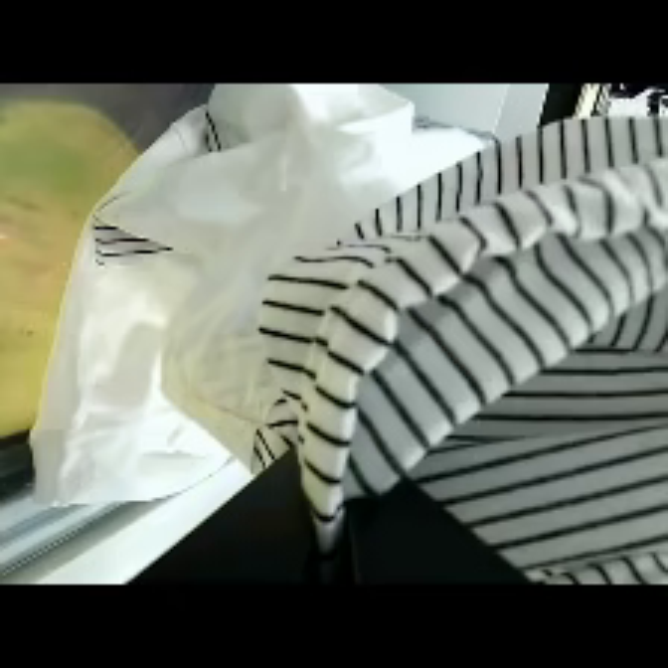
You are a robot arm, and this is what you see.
The range from the camera to the surface at x=31, y=550 is 315 mm.
Between the surface at x=84, y=228 and the surface at x=153, y=365, the nearer to the camera turns out to be the surface at x=84, y=228.
The depth of the surface at x=135, y=407 is 329 mm.
The distance of the surface at x=135, y=407 from the surface at x=31, y=550 is about 76 mm.
Along the camera's viewing axis, the surface at x=168, y=532 is 433 mm out.
Along the camera's viewing axis, the surface at x=102, y=254 is 291 mm out.
From where the picture was taken, the surface at x=120, y=350 is about 310 mm away.
